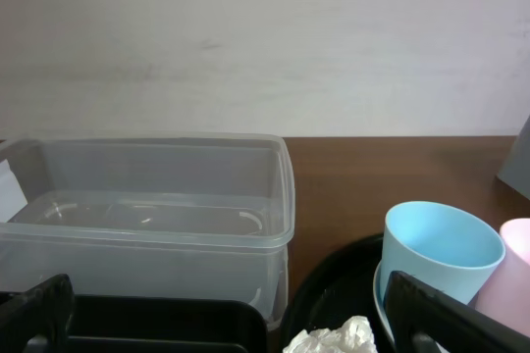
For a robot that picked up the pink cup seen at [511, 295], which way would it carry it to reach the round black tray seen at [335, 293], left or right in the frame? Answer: Left.
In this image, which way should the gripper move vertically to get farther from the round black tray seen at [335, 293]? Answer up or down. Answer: Up.
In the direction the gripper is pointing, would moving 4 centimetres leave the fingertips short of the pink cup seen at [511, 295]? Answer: Yes.
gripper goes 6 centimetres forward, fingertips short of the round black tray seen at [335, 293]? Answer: Yes.
